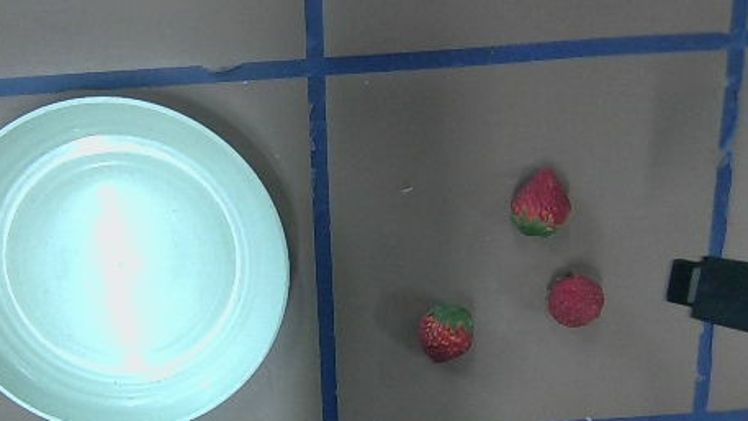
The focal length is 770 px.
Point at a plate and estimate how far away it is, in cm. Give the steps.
Pixel: (113, 266)
Opposite edges: (38, 414), (185, 118)
Span in pixels = √((185 - 38)² + (414 - 118)²) = 330 px
Real span ≈ 19.5 cm
Distance = focal length · real span / span in pixels = 770 · 19.5 / 330 = 45.5 cm
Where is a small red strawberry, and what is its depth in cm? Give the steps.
Pixel: (444, 326)
Opposite edges: (446, 305), (446, 361)
Span in pixels = 361 - 305 = 56 px
Real span ≈ 3.3 cm
Distance = focal length · real span / span in pixels = 770 · 3.3 / 56 = 45.4 cm
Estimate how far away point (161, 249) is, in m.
0.448
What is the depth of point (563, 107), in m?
0.439
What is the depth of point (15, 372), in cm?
45.3
